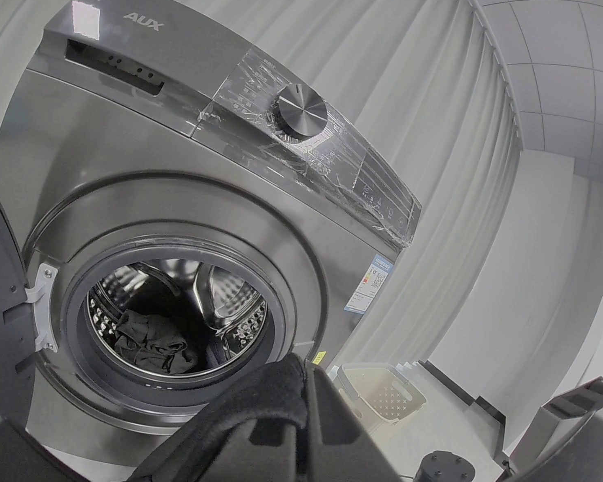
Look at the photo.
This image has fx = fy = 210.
Depth-wise, pixel (293, 242) or the drum at (174, 315): which comes first? Return JSON. -> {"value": "pixel (293, 242)"}
Report the point-to-point distance between pixel (142, 226) and pixel (294, 203). Report lengths in millimetres. Return JSON. -> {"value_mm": 169}
Give me the depth of pixel (379, 372). Report lengths in millimetres. Return JSON. -> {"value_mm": 800}
Distance, pixel (330, 311) to the drum at (174, 315) in millimetres? Return JSON. -> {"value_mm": 416}
Is the camera closer to pixel (433, 88) than to pixel (273, 66)? Return JSON. -> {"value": false}
What's the length of the vector from pixel (273, 66) to pixel (433, 88) in millimetres? Return JSON. -> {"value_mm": 1136}
I want to know how far pixel (294, 203) is from the camera. Report lengths in millimetres. Return JSON. -> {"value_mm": 247}
Along the viewing direction, how far away is pixel (142, 226) in millimetres? Return JSON. -> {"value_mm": 187}
